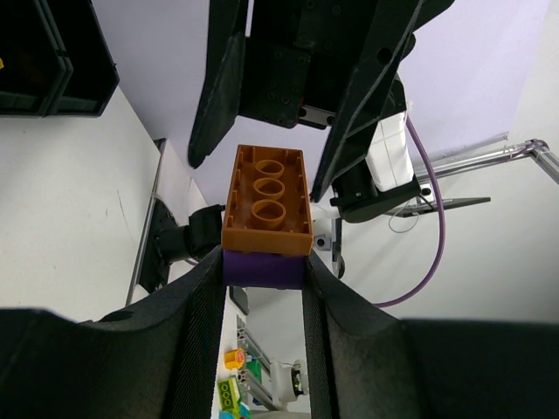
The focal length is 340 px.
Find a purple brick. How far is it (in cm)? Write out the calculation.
Location: (245, 270)
Opposite edges: (261, 286), (264, 253)
Size in the image = sqrt((264 - 261)^2 + (286 - 253)^2) = 33 px
Real size ≈ 1.3 cm
Distance from the camera = focal length * real size / size in the image = 340 * 1.3 / 33 = 13.4 cm
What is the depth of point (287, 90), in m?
0.200
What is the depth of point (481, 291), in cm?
173.0
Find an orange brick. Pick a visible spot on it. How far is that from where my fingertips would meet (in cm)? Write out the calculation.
Where the fingertips would meet: pixel (264, 252), depth ≈ 14.9 cm
Orange brick: pixel (268, 220), depth ≈ 12.8 cm
Forward = object depth - fingertip depth = 12.8 - 14.9 = -2.1 cm
Right of the fingertips ≈ 0.2 cm
Down from the fingertips ≈ -1.4 cm
Straight-line distance = sqrt(forward^2 + right^2 + down^2) = sqrt((-2.1)^2 + 0.2^2 + (-1.4)^2) = 2.5 cm
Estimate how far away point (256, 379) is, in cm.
99.9
